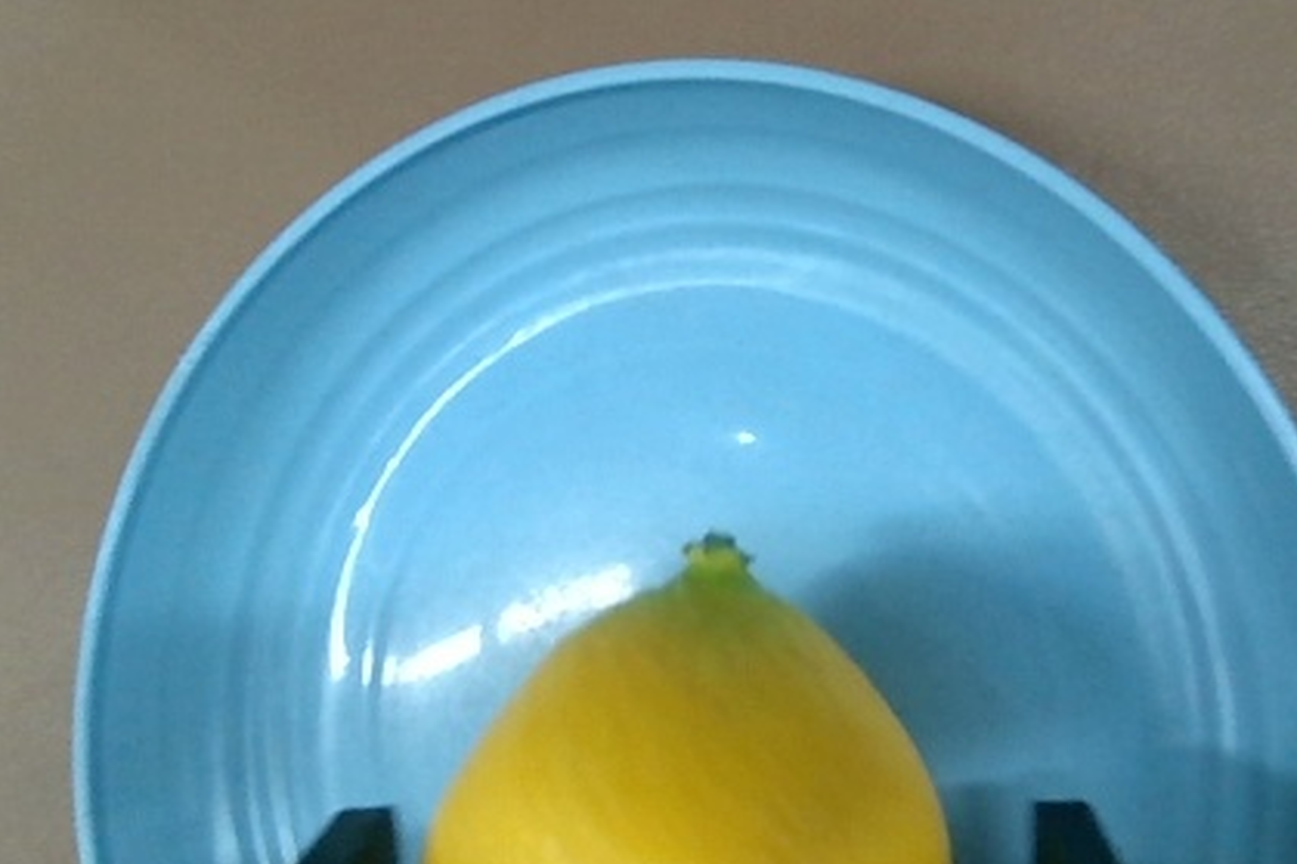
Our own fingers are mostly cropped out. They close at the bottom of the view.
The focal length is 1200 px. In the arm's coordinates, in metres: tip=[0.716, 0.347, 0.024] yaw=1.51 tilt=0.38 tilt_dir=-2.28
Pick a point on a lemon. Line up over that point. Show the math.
Lemon: pixel (679, 859)
Spot straight below the gripper: (717, 831)
Gap right in the picture ≈ 0.014 m (measured in the arm's xy plane; from this camera angle, the point appears left of the landing spot)
Gap up in the picture ≈ 0.010 m (measured in the arm's xy plane; from this camera angle, the point appears below the landing spot)
Picture right, in the arm's axes = (cos(yaw), sin(yaw)) = (cos(1.51), sin(1.51)) = (0.061, 0.998)
Picture up, in the arm's axes = (-sin(yaw), cos(yaw)) = (-0.998, 0.061)
Move = gap right × picture right + gap up × picture up = 0.014 × (0.061, 0.998) + 0.010 × (-0.998, 0.061) = (-0.009, 0.015) m
Goal = tip + move = (0.716, 0.347) + (-0.009, 0.015) = (0.707, 0.362) m
Distance to move = √((-0.009)² + 0.015²) = 0.017 m
Lined up already (within 0.02 m)? 0.017 < 0.02, so yes
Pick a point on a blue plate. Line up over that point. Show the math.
Blue plate: pixel (728, 326)
Spot straight below the gripper: (717, 831)
Gap right in the picture ≈ -0.003 m
Gap up in the picture ≈ 0.073 m
Picture right, in the arm's axes = (cos(yaw), sin(yaw)) = (cos(1.51), sin(1.51)) = (0.061, 0.998)
Picture up, in the arm's axes = (-sin(yaw), cos(yaw)) = (-0.998, 0.061)
Move = gap right × picture right + gap up × picture up = -0.003 × (0.061, 0.998) + 0.073 × (-0.998, 0.061) = (-0.073, 0.001) m
Goal = tip + move = (0.716, 0.347) + (-0.073, 0.001) = (0.643, 0.348) m
Distance to move = √((-0.073)² + 0.001²) = 0.073 m
Lined up already (within 0.02 m)? 0.073 ≥ 0.02, so no
